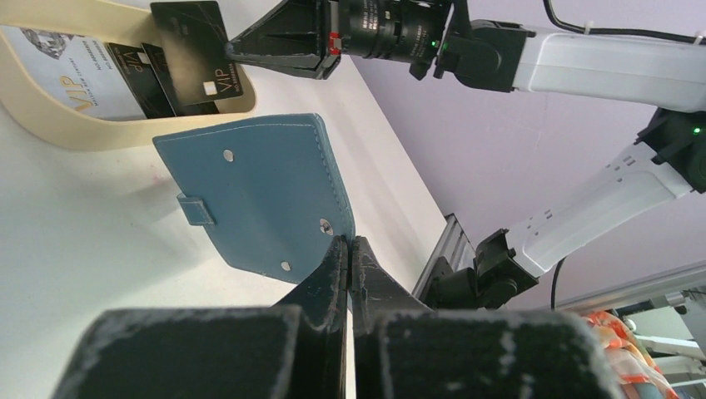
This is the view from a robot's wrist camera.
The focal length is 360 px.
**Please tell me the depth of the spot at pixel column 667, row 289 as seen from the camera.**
28.1 in.

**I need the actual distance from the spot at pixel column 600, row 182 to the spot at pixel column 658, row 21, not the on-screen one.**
16.4 in.

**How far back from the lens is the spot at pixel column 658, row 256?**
27.6 in.

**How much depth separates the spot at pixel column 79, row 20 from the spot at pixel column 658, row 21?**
13.7 in.

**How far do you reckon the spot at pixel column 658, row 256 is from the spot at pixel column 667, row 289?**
3.0 in.

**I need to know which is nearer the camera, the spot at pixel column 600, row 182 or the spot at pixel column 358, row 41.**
The spot at pixel column 358, row 41.

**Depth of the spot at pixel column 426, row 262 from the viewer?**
24.0 in.

